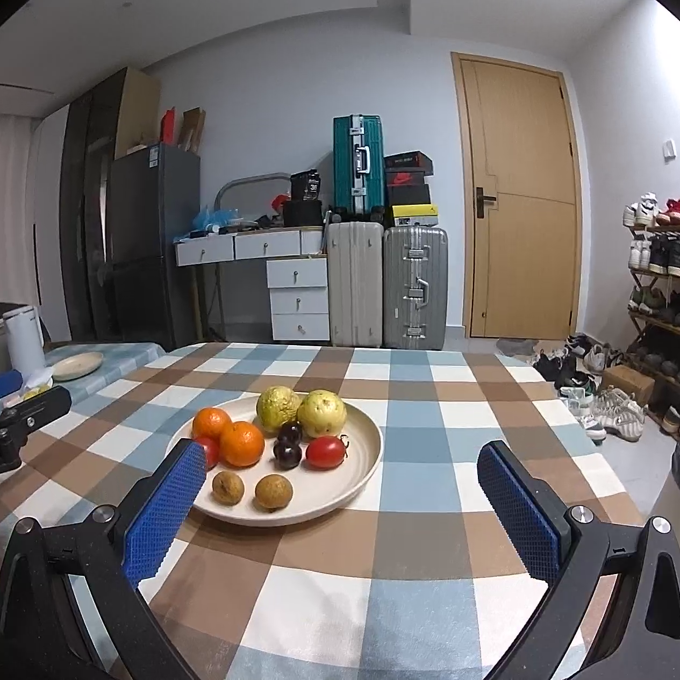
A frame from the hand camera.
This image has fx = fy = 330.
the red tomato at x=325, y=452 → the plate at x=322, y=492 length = 3.5 centimetres
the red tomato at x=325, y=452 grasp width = 3.4 centimetres
